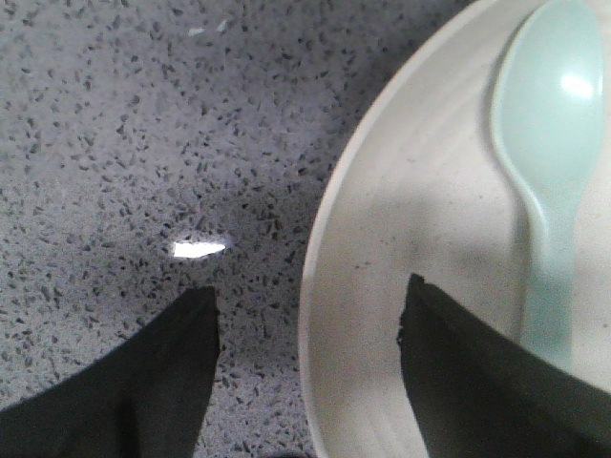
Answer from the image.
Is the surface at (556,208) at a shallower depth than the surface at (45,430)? no
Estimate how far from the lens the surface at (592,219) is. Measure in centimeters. 13.8 cm
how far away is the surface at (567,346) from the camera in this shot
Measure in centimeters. 14.0 cm
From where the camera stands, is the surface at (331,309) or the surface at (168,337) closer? the surface at (168,337)
